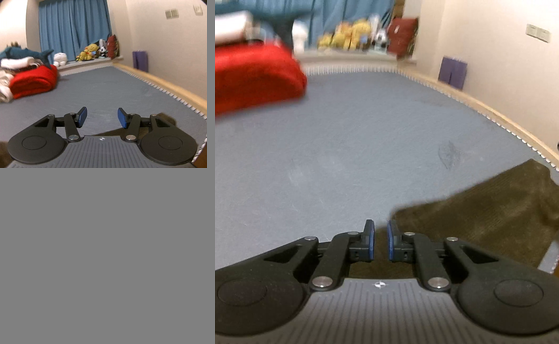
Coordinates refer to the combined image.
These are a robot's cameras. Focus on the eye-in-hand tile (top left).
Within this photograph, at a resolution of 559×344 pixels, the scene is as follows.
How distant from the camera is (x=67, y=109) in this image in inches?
22.12

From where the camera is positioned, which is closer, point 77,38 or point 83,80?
point 83,80

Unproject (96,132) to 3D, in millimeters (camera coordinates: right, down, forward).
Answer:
(-31, 187, 368)

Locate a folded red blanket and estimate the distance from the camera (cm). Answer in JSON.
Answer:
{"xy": [33, 81], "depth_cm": 78.8}

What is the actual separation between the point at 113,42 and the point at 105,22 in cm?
91.9

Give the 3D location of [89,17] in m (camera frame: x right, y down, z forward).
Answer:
(-0.315, -1.579, 1.747)

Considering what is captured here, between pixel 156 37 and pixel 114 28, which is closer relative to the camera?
pixel 156 37

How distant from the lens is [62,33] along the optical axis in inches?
67.84

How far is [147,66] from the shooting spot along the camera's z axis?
1.265 metres

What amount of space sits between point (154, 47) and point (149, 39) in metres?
0.129

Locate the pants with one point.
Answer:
(166, 120)

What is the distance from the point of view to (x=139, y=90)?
661 millimetres

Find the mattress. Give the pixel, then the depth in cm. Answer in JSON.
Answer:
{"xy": [103, 90], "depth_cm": 74.8}

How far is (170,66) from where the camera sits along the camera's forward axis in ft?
2.950

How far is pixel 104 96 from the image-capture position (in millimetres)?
664

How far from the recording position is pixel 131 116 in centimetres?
9.4

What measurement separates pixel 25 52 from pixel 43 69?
395mm

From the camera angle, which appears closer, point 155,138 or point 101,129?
point 155,138

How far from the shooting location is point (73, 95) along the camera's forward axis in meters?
0.729

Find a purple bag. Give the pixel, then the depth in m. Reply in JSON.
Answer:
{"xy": [140, 60], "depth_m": 1.220}

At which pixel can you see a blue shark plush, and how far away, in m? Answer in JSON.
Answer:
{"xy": [26, 54], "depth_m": 0.856}

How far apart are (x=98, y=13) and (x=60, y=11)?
89.2cm
